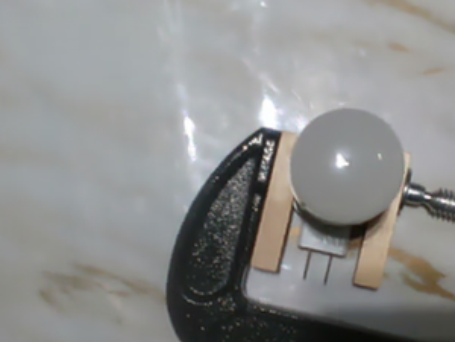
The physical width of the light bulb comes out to 5 centimetres.
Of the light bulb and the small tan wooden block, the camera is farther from the small tan wooden block.
